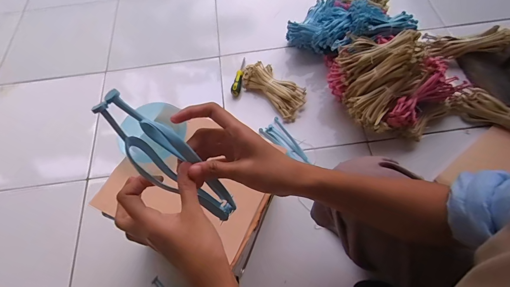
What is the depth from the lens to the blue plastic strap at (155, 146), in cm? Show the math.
Edge pixels: (118, 91), (208, 210)
Actual size across the line of sight: about 15.0 cm
Size in pixels = sqrt((208 - 118)^2 + (210 - 91)^2) = 149 px
Focal length: about 280 px
Distance = focal length * actual size / size in pixels = 280 * 15.0 / 149 = 28.2 cm
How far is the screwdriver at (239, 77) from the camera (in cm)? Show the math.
Edge pixels: (243, 57), (233, 97)
Actual size across the line of sight: about 13.5 cm
Size in pixels = sqrt((243 - 233)^2 + (97 - 57)^2) = 41 px
Distance = focal length * actual size / size in pixels = 280 * 13.5 / 41 = 92.2 cm
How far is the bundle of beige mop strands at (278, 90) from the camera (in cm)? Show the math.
Edge pixels: (244, 69), (302, 108)
Actual size across the line of sight: about 21.7 cm
Size in pixels = sqrt((302 - 244)^2 + (108 - 69)^2) = 70 px
Distance = focal length * actual size / size in pixels = 280 * 21.7 / 70 = 86.8 cm
